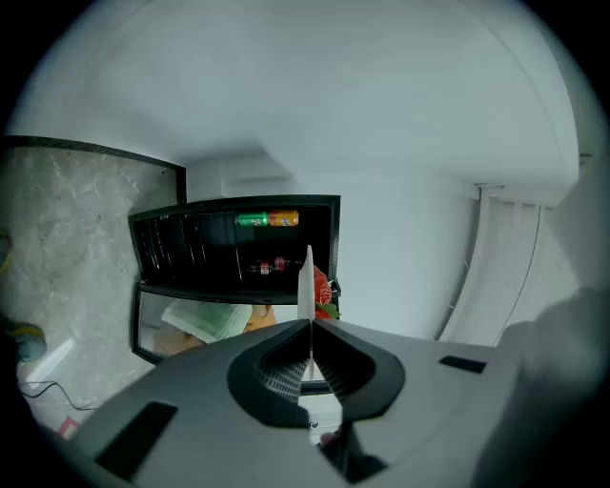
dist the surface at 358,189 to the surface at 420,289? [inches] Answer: Somewhere around 43.1in.
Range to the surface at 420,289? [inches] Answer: Close to 43.7in.
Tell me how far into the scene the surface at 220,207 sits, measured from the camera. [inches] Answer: Somewhere near 17.5in.
